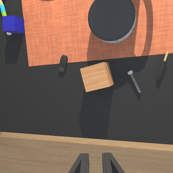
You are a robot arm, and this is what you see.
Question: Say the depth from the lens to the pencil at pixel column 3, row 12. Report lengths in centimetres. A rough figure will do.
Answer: 40 centimetres

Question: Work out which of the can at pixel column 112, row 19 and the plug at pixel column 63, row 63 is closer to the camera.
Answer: the can

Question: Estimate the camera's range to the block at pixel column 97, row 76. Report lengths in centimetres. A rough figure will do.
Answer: 31 centimetres

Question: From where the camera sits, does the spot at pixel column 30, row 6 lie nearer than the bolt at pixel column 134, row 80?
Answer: no

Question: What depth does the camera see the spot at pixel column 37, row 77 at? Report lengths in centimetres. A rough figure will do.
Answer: 40 centimetres

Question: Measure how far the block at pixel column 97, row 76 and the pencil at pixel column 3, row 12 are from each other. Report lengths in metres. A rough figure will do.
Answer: 0.27 metres

